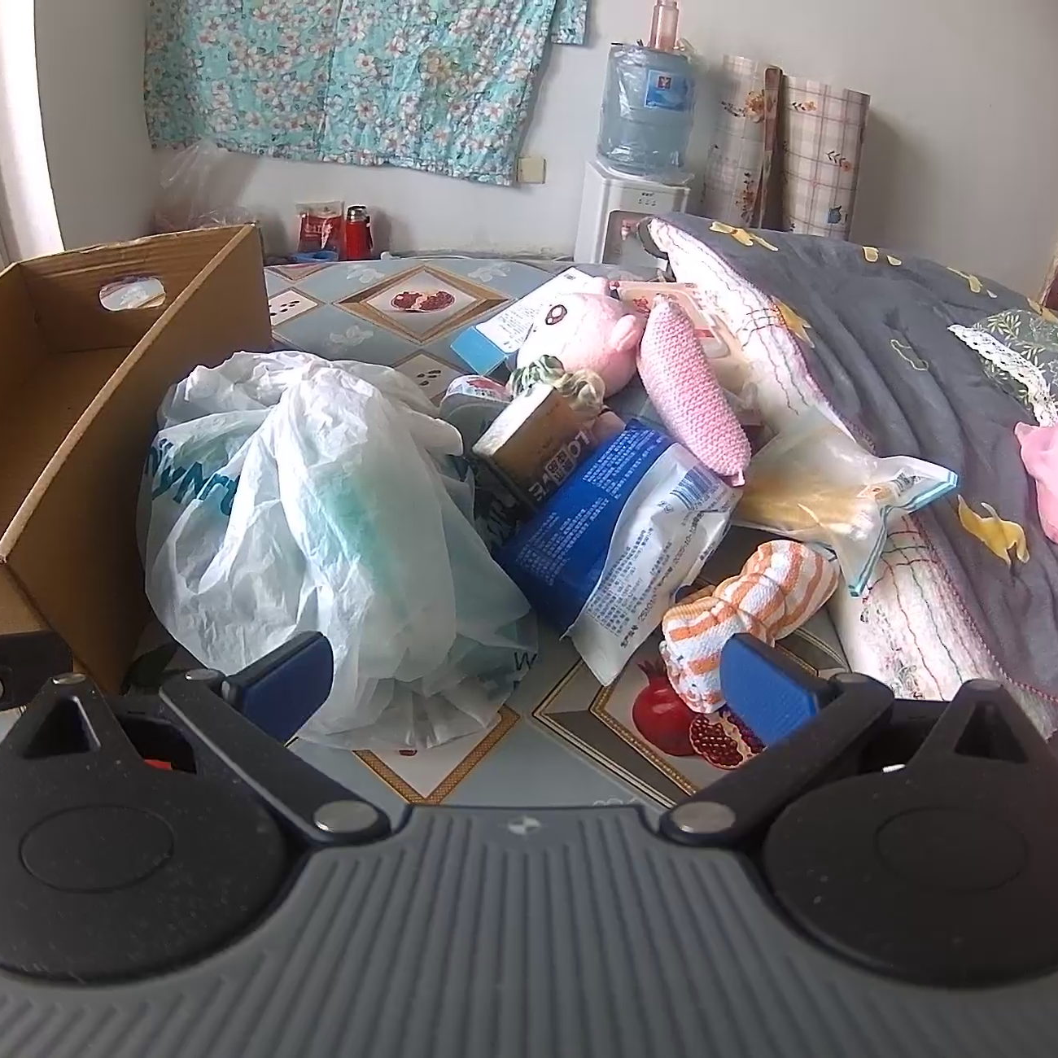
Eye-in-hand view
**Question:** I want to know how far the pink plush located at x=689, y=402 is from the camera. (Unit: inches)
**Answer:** Looks like 12.8 in.

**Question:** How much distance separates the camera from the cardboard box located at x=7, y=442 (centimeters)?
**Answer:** 39.3 cm from the camera.

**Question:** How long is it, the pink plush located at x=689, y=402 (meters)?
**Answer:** Probably 0.100 m.

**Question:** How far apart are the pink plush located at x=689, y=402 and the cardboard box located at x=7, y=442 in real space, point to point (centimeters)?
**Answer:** ~55.3 cm

